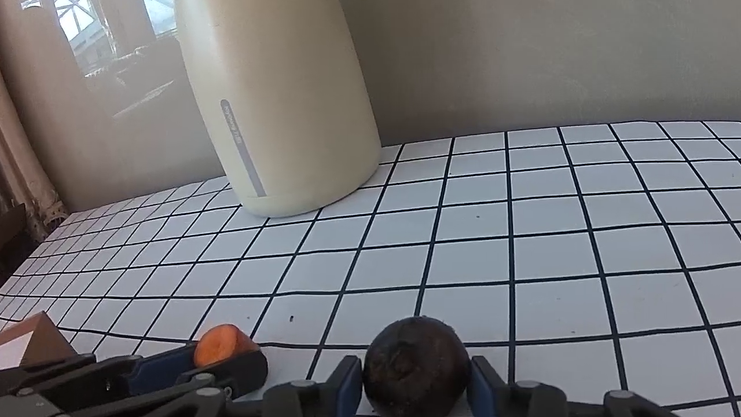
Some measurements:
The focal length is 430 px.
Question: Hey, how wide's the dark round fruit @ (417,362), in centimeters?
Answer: 3.4

